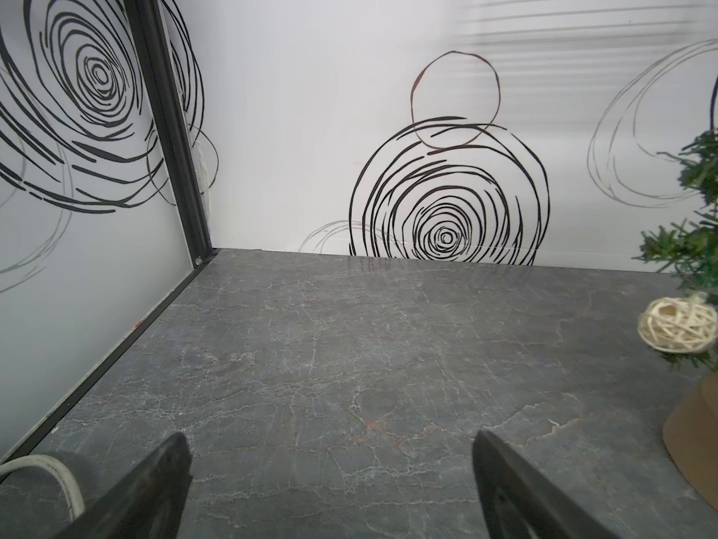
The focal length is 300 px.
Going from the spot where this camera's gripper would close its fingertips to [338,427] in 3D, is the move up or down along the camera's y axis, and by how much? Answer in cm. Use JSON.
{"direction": "down", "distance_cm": 7.0}

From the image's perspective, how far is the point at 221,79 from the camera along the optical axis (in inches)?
17.40

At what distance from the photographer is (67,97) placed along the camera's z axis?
11.55 inches

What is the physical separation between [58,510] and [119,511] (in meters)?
0.22

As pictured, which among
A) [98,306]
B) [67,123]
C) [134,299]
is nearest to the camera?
[67,123]

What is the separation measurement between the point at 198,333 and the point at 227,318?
0.04 meters

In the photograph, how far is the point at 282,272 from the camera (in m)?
0.44

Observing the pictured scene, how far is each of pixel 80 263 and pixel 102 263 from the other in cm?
2.8

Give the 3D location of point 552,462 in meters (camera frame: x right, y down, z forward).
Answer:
(0.142, 0.134, 0.238)

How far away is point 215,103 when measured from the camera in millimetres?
457

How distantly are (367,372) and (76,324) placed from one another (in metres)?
0.33

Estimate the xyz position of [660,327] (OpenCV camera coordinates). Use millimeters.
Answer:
(174, 32, 193)

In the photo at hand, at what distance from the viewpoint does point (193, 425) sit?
0.24 metres

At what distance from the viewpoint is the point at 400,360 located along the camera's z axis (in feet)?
1.03

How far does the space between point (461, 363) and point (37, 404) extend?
42.8cm

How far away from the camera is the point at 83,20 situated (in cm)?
30.7

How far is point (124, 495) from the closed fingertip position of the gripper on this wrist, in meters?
0.05

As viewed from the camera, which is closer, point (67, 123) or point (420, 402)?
point (420, 402)

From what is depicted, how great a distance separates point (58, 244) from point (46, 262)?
0.02 meters

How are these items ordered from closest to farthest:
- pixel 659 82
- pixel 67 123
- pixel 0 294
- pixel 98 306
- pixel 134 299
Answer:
pixel 0 294
pixel 67 123
pixel 98 306
pixel 134 299
pixel 659 82

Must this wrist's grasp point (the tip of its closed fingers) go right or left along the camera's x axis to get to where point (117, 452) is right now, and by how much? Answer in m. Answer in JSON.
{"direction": "left", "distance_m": 0.178}

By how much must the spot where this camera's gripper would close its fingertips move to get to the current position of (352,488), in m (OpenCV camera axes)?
(0.004, 0.092, 0.116)

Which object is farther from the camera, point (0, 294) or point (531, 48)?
point (531, 48)

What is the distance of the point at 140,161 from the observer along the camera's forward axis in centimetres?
39.5

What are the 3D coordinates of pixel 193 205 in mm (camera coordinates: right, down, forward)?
(-283, -102, 488)

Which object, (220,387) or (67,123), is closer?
(220,387)

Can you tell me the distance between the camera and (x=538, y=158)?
0.47m
